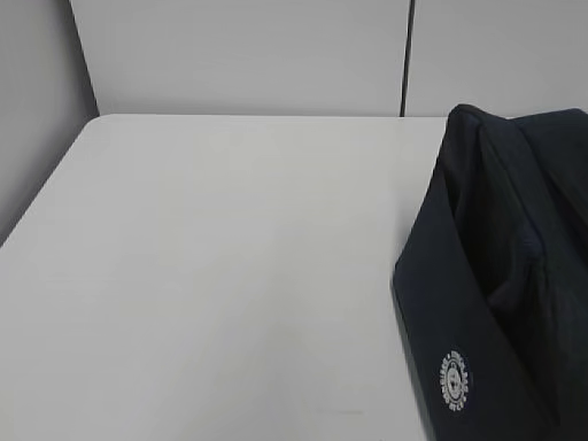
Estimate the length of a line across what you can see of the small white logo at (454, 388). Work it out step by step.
Real span ≈ 3.6 cm
Endpoints: (454, 350), (454, 411)
Span in pixels = 411 - 350 = 61 px
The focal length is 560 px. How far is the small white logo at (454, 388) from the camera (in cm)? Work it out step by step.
Distance from the camera = focal length · real span / span in pixels = 560 · 3.6 / 61 = 33.0 cm
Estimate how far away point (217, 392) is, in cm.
38.6
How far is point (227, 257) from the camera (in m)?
0.478
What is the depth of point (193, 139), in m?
0.609
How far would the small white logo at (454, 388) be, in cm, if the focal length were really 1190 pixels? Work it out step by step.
Distance from the camera = focal length · real span / span in pixels = 1190 · 3.6 / 61 = 70.2 cm
